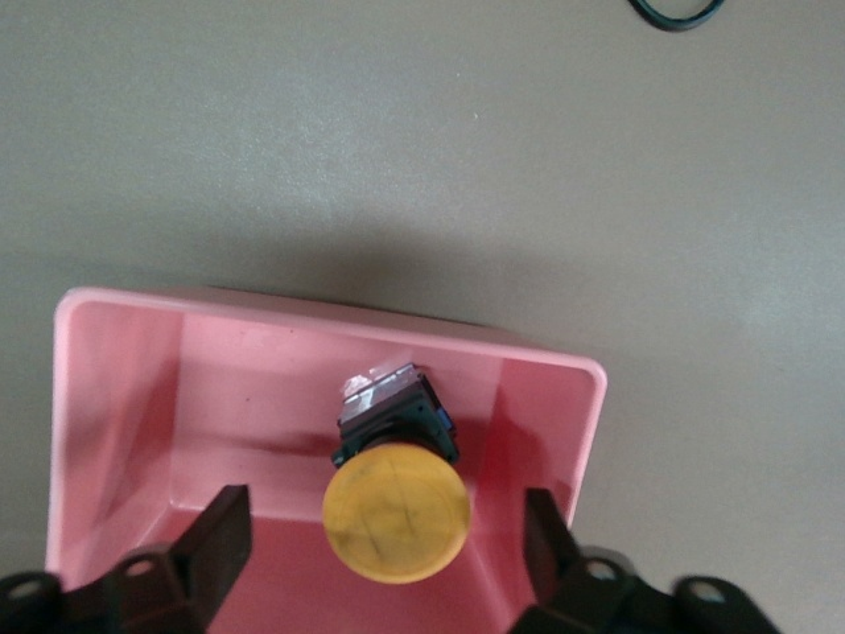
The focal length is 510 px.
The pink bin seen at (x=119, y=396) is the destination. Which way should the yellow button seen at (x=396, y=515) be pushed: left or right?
left
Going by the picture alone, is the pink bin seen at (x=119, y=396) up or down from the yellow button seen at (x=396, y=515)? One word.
up
